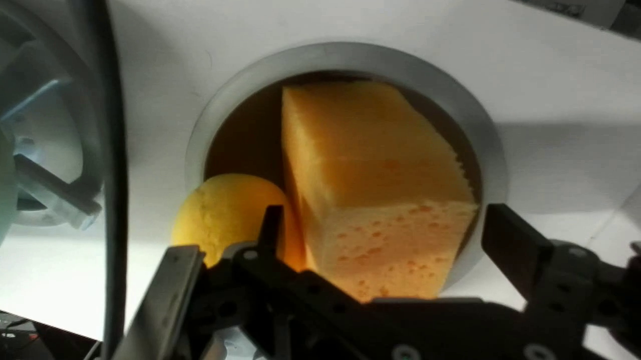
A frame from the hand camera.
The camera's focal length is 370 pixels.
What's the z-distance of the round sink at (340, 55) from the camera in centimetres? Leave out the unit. 15.6
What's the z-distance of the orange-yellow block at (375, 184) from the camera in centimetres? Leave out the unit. 12.9
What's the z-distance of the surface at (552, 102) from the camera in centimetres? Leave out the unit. 15.1
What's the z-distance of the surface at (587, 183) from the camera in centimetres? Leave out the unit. 16.5
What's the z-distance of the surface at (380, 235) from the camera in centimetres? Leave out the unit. 12.9
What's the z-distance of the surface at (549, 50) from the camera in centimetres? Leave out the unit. 14.3
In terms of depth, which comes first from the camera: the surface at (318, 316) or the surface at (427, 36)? surface at (318, 316)
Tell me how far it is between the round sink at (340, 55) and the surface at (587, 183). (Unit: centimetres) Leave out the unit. 12.4
